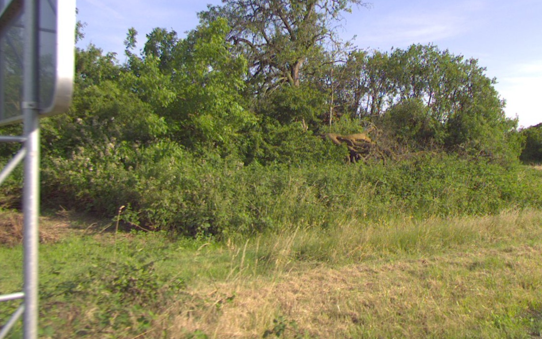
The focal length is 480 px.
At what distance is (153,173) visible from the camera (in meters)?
12.1

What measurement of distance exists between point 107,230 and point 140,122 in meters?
6.20

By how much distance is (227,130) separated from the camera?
1692cm

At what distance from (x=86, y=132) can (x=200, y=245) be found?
841 centimetres

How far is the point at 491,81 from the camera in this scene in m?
31.6

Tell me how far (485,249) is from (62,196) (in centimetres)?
1149

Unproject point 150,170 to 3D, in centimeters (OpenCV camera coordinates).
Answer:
(-291, 2, 1195)

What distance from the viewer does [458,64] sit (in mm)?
31809

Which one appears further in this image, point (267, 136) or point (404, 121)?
point (404, 121)

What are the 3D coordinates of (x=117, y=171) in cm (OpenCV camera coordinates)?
(-400, 4, 1287)

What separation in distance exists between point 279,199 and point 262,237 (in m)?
0.93

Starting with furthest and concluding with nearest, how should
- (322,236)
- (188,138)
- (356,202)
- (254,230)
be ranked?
(188,138), (356,202), (254,230), (322,236)

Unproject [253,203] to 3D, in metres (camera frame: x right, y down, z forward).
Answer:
(-0.35, 0.66, 9.83)

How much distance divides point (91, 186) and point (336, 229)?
292 inches

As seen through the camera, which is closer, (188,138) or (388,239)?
(388,239)

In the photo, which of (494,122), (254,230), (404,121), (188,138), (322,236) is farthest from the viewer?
(404,121)

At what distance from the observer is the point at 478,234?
1062cm

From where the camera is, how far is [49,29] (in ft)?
8.13

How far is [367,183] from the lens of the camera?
43.9 feet

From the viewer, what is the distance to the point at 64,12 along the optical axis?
7.17ft

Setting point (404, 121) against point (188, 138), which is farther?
point (404, 121)

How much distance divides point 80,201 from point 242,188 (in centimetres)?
510

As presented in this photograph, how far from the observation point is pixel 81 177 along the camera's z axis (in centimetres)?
1326
